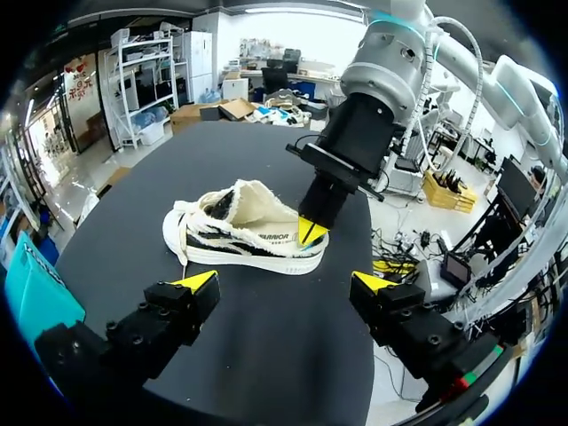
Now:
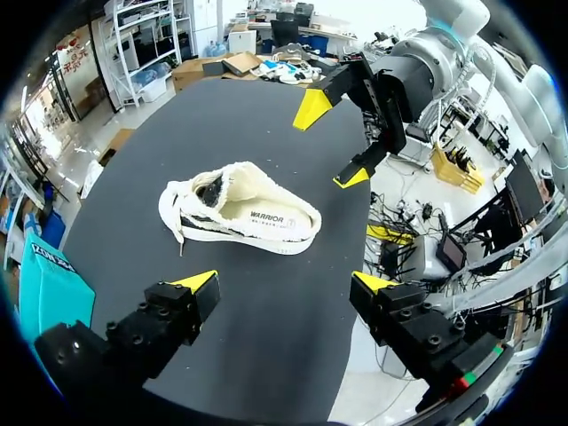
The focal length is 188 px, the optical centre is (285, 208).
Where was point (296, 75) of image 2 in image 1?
[288, 120]
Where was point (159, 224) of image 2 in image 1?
[161, 248]
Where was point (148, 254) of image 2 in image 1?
[148, 275]
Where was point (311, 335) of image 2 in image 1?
[329, 354]
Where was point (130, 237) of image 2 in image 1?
[130, 258]
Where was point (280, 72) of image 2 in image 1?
[272, 117]
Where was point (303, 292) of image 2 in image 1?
[316, 310]
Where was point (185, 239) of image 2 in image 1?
[189, 262]
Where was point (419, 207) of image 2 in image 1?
[416, 236]
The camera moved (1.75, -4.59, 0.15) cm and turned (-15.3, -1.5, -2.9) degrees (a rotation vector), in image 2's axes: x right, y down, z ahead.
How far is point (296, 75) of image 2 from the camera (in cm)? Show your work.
In image 1: (288, 120)
Lens distortion: too large to triangulate
Depth ≈ 107.1 cm
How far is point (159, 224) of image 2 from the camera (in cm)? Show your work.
In image 1: (161, 248)
Lens distortion: too large to triangulate
Depth ≈ 28.3 cm
